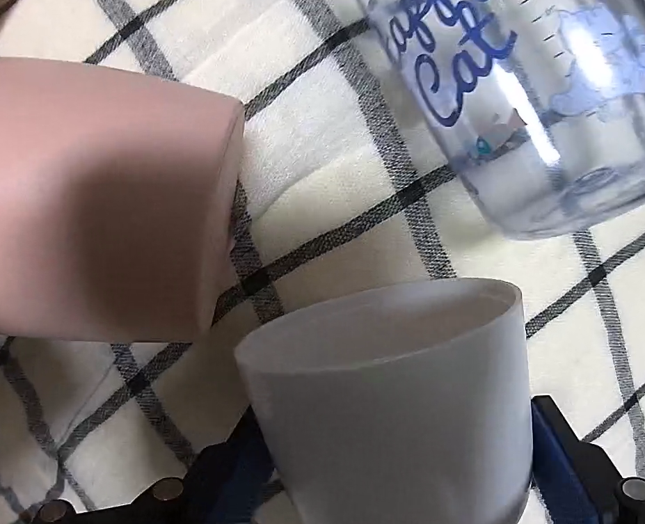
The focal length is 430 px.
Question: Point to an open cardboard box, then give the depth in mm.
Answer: This photo doesn't show any open cardboard box.

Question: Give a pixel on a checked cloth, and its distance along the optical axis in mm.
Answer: (326, 205), 134 millimeters

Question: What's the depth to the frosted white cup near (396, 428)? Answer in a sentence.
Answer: By my estimate, the frosted white cup near (396, 428) is 71 millimeters from the camera.

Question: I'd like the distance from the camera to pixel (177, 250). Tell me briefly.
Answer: The distance between the lens and pixel (177, 250) is 78 millimeters.

